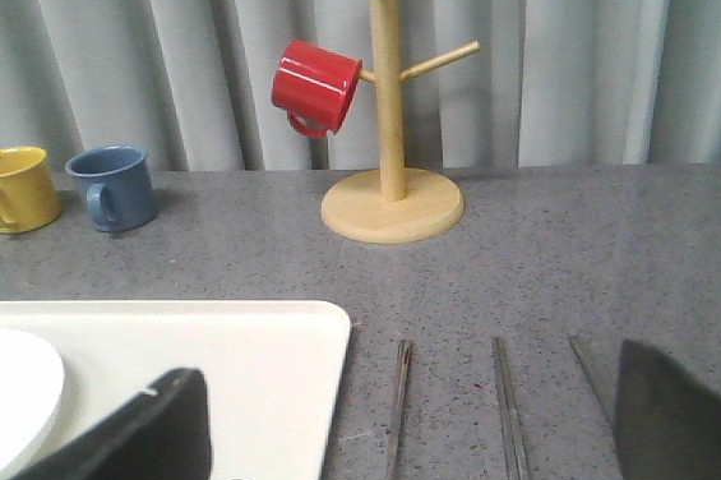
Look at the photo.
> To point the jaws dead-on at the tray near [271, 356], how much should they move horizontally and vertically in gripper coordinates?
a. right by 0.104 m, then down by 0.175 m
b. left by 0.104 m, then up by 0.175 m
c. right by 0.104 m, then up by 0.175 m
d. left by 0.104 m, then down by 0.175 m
d
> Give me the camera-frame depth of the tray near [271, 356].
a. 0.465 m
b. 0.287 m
a
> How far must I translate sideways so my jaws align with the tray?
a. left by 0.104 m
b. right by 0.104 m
a
